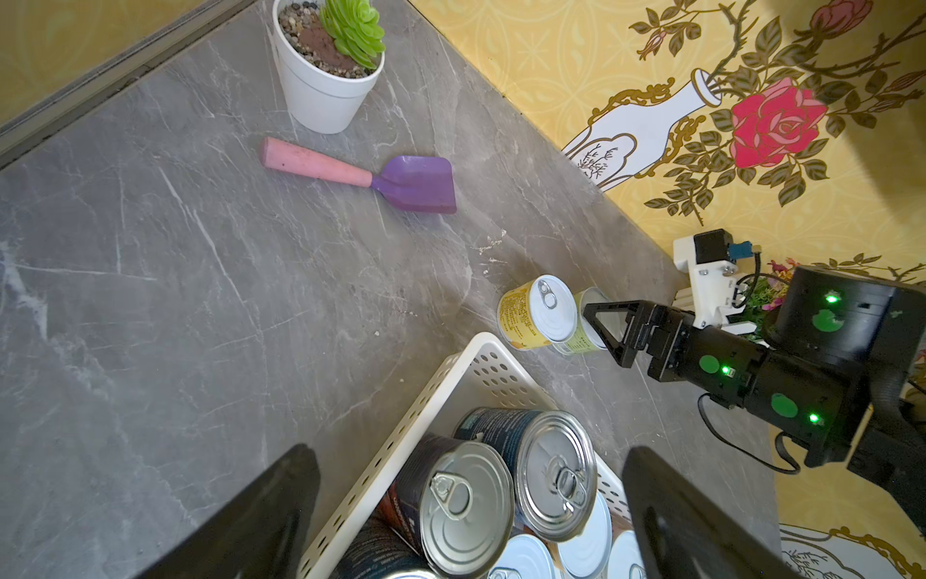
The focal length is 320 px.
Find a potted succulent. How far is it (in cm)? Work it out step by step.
Pixel: (329, 51)
Edges: (277, 66), (383, 66)
Size in the image = 383 - 277 = 106 px
True size ~ 9.3 cm
Distance = focal length * true size / size in the image = 320 * 9.3 / 106 = 28.1 cm
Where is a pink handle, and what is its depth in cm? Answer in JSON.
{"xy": [284, 155], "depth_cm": 29.3}
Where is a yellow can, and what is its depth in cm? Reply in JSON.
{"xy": [538, 312], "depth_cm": 36.1}
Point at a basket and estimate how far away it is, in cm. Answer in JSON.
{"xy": [480, 377], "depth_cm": 34.6}
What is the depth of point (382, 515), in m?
0.26
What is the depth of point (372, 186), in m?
0.36
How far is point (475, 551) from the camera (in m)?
0.21
